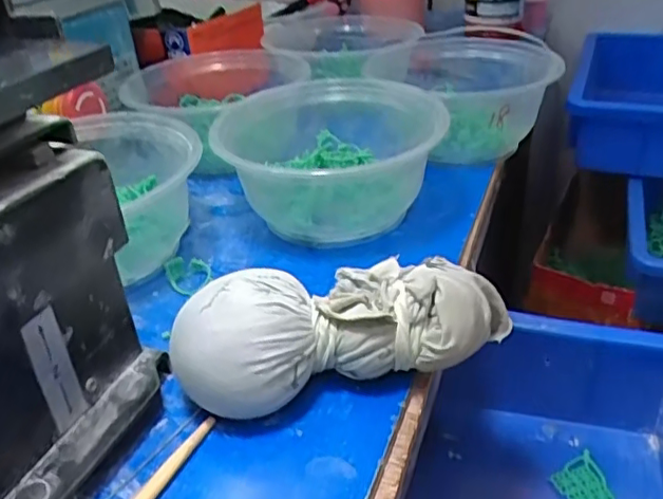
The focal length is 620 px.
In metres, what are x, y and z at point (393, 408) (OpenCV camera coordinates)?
(0.025, 0.065, 0.256)

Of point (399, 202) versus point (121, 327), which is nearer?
point (121, 327)

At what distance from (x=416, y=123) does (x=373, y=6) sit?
471 millimetres

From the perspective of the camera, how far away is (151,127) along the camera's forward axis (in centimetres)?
38.2

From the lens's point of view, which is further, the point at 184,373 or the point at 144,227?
the point at 144,227

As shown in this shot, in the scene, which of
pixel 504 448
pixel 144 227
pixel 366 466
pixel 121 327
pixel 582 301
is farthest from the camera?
pixel 582 301

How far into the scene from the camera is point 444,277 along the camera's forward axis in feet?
0.85

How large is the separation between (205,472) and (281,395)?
0.04m

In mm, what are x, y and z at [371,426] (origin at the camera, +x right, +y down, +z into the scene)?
(16, 70, 248)

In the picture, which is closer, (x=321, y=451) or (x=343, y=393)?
(x=321, y=451)

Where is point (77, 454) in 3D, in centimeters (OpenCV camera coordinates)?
(-9.3, 7.5, 22.8)

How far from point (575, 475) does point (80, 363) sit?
11.37 inches

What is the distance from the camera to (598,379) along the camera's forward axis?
0.38 meters

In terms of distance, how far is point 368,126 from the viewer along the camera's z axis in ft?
1.35

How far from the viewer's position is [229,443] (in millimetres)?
246

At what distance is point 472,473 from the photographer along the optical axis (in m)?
0.38

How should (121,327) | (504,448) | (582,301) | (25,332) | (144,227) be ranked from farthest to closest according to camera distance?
(582,301), (504,448), (144,227), (121,327), (25,332)

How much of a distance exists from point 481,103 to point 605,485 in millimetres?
241

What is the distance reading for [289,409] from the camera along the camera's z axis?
256 millimetres

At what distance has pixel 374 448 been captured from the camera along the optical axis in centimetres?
23.9

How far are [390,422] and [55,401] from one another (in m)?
0.13

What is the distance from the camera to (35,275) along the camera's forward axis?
0.21 metres

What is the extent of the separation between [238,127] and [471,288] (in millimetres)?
204
